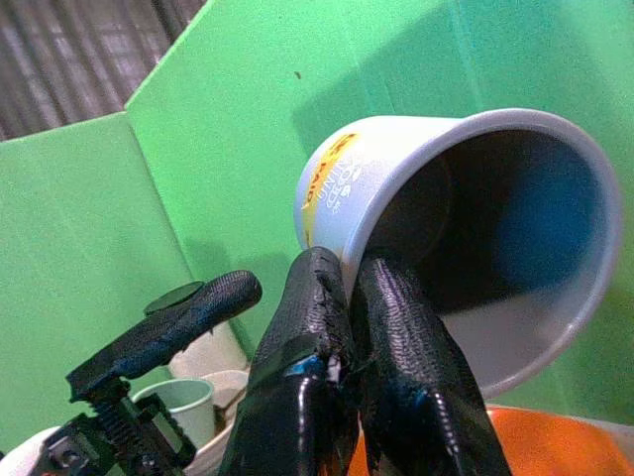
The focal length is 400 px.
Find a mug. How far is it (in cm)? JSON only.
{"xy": [383, 173], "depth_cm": 8.7}
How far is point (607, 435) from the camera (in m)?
0.24
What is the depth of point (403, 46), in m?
0.28
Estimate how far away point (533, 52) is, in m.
0.23
